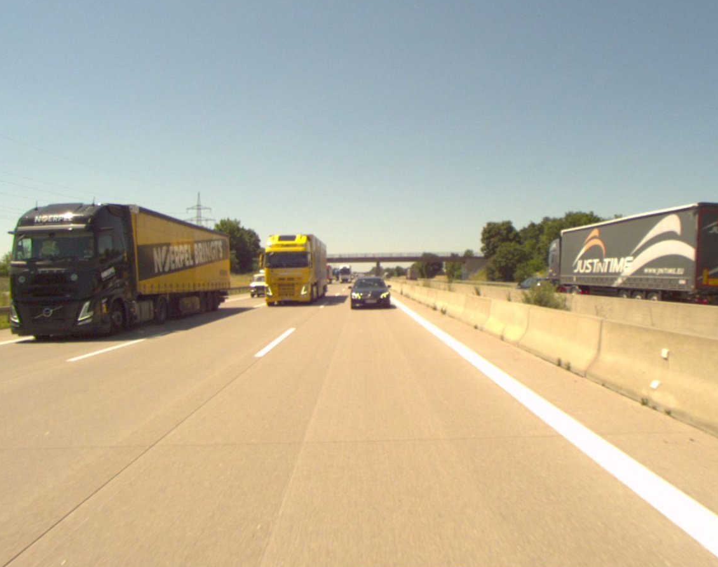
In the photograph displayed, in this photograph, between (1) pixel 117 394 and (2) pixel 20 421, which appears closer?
(2) pixel 20 421

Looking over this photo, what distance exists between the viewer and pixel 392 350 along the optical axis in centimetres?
1247

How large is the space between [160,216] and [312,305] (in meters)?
12.7

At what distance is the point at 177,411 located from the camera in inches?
287

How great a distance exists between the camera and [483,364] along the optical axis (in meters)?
10.3

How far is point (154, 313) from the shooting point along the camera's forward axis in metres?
19.5

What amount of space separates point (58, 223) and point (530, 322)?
12.5 metres

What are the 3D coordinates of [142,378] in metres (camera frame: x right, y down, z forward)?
(-3.71, 1.62, 9.78)

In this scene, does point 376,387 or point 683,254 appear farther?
point 683,254

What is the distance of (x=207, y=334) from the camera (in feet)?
55.2

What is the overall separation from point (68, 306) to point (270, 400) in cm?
1001

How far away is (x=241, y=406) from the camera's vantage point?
7453 millimetres

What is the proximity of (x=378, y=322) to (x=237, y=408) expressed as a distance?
12471 mm

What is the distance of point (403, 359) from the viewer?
36.8 ft

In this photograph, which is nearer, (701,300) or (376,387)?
(376,387)

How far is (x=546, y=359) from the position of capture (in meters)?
9.82

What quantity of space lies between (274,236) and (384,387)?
2620cm

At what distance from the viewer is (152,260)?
19.3 metres

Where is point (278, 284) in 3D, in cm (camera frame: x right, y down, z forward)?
(-441, 7, 3098)

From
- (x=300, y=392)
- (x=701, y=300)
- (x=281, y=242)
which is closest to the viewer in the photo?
(x=300, y=392)

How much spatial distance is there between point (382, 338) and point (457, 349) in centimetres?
280

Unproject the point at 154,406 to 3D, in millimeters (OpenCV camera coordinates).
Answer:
(-2737, 1630, 7659)

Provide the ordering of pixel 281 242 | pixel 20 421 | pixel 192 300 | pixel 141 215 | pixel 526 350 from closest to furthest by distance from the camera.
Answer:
pixel 20 421
pixel 526 350
pixel 141 215
pixel 192 300
pixel 281 242
